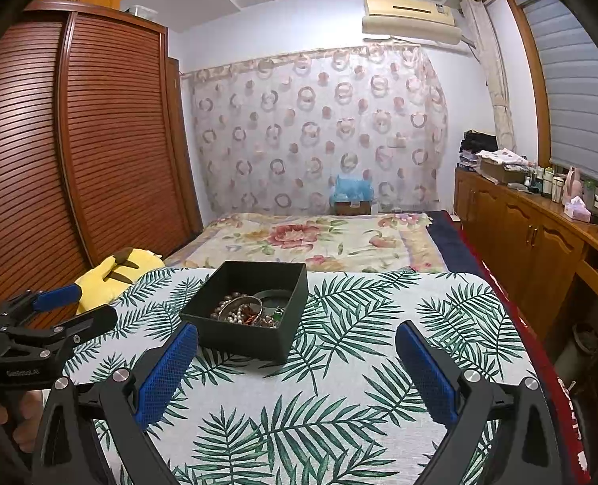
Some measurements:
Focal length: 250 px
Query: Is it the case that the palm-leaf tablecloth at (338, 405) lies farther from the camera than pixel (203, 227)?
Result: nope
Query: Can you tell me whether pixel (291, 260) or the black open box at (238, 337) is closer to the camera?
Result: Should be the black open box at (238, 337).
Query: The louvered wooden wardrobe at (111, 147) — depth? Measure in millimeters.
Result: I'd say 779 mm.
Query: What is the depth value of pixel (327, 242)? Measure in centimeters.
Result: Roughly 118 cm from the viewpoint.
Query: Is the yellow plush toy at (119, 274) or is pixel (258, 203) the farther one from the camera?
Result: That's pixel (258, 203).
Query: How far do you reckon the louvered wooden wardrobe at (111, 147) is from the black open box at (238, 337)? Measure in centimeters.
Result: Around 107 cm, point to point.
